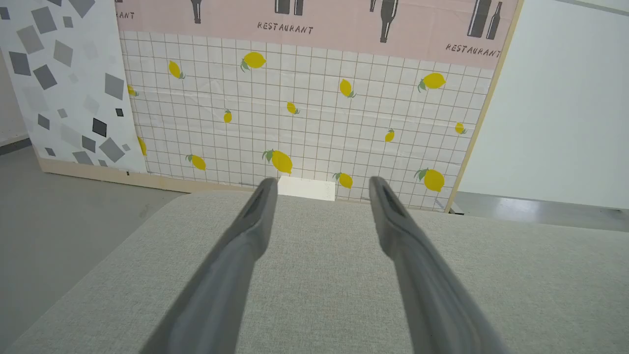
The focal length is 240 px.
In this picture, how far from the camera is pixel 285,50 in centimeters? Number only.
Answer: 78.3
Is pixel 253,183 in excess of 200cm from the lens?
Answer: Nope
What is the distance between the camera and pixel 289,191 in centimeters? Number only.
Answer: 88.0
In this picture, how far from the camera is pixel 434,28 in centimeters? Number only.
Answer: 72.3
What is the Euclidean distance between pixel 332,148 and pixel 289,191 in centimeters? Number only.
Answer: 22.5
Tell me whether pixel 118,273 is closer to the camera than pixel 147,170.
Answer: Yep
